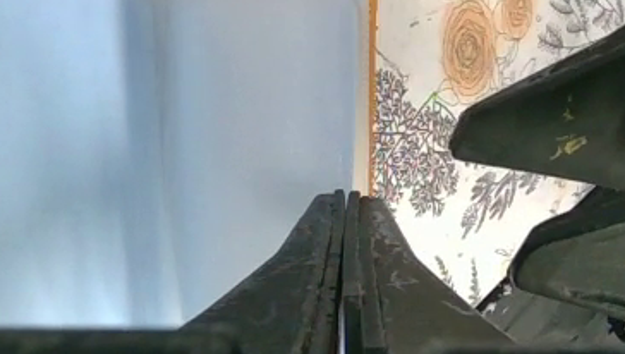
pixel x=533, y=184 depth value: 34.0 cm
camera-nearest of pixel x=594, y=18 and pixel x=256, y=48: pixel x=256, y=48
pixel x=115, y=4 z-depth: 15.2 cm
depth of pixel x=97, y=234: 15.9 cm
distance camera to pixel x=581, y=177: 18.6 cm
